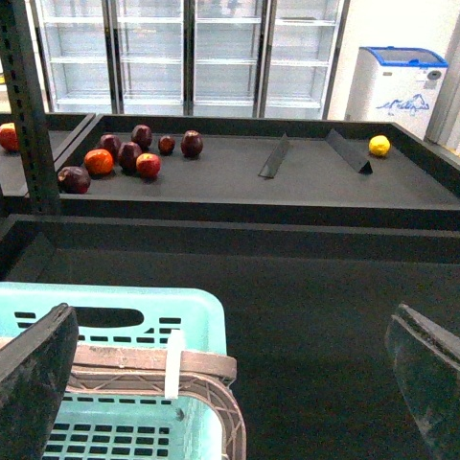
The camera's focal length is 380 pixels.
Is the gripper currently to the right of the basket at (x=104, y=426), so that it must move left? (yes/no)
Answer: Yes
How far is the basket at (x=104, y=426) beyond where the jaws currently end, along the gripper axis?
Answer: 21.2 cm
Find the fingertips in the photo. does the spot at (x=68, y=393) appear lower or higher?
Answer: Lower
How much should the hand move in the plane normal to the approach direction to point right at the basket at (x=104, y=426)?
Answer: Left 12.1 cm and down 37.5 cm
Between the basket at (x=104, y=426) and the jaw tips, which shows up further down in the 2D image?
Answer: The basket at (x=104, y=426)
